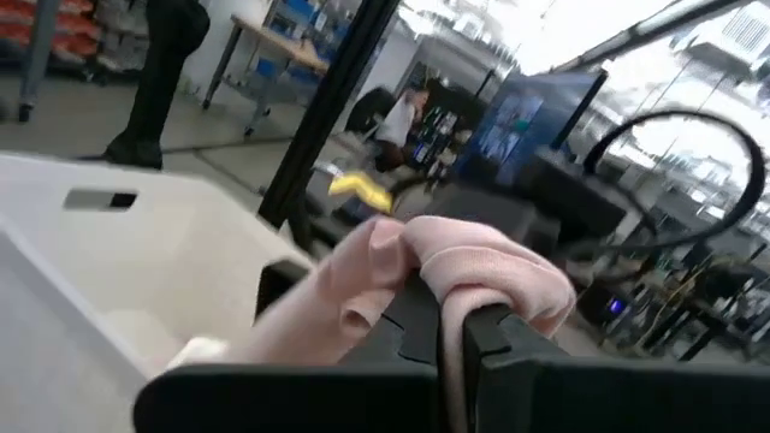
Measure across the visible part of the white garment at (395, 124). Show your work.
Actual span ≈ 53.5 cm
Opposite edges: (389, 141), (405, 97)
Span in pixels = √((405 - 389)² + (141 - 97)²) = 47 px
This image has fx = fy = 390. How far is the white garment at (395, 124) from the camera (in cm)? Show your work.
Depth = focal length × actual span / span in pixels = 390 × 53.5 / 47 = 443.9 cm
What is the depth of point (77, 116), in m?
2.60
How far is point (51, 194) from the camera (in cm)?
36.9
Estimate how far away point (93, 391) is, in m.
0.24
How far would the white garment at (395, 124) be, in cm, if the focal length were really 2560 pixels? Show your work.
Depth = focal length × actual span / span in pixels = 2560 × 53.5 / 47 = 2914.0 cm
